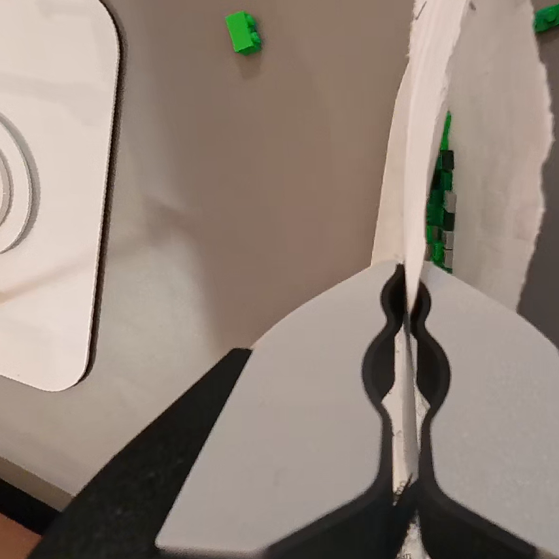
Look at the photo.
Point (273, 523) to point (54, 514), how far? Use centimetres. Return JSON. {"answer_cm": 36.6}
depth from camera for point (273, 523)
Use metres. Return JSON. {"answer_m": 0.067}
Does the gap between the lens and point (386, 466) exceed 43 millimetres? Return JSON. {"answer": true}
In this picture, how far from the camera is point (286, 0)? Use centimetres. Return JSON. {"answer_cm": 26.2}
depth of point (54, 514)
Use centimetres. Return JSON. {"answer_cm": 38.1}
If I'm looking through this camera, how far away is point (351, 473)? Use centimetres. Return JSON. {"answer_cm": 7.1}
